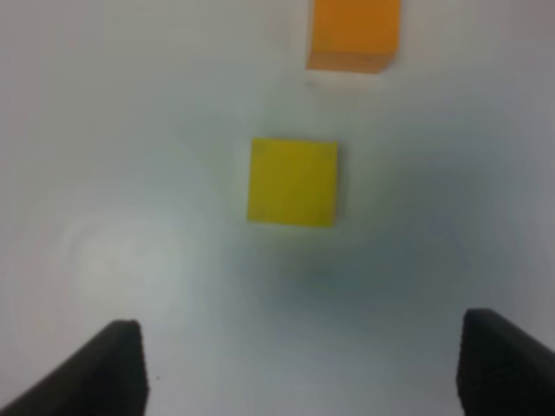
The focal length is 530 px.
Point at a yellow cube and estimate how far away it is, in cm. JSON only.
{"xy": [291, 182], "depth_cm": 24.5}
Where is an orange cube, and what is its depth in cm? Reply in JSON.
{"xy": [354, 33], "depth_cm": 25.0}
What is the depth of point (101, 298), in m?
0.28
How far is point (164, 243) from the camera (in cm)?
27.9
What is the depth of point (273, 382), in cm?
27.9
